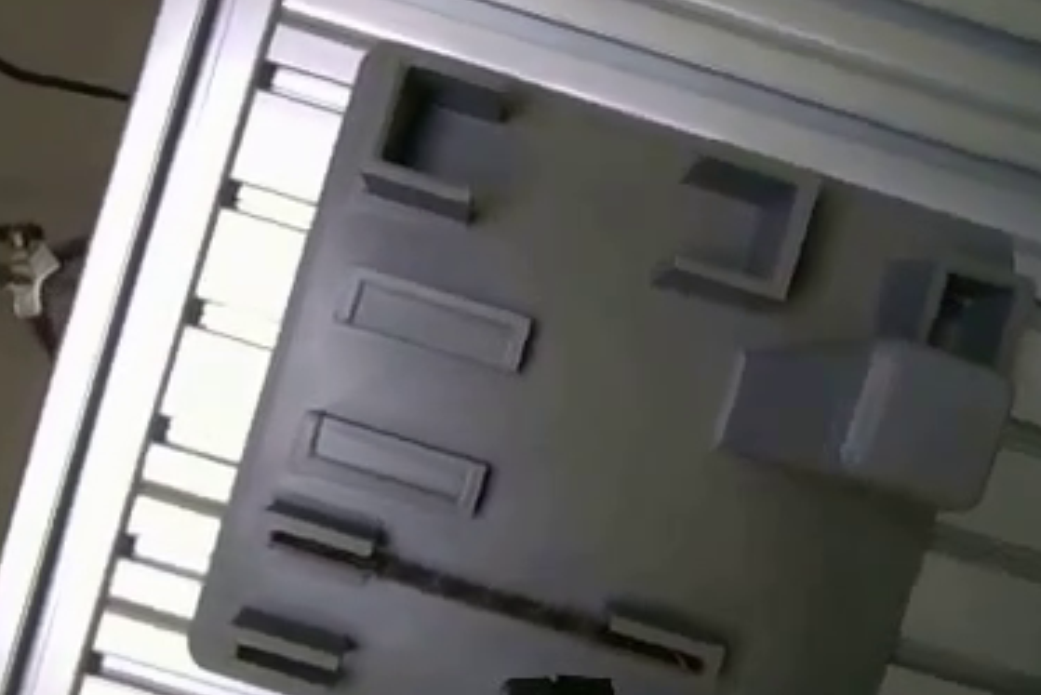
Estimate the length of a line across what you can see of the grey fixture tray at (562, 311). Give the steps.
True size: about 21.4 cm
Edges: (280, 351), (924, 546)
Size in pixels = sqrt((924 - 280)^2 + (546 - 351)^2) = 673 px
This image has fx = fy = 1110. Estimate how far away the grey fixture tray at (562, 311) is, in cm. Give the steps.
Depth = focal length * true size / size in pixels = 1110 * 21.4 / 673 = 35.3 cm
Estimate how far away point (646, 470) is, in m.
0.348
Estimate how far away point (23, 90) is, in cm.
112.2
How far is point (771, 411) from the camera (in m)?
0.294
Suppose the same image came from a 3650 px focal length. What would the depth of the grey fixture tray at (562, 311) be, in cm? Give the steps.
Depth = focal length * true size / size in pixels = 3650 * 21.4 / 673 = 116.1 cm
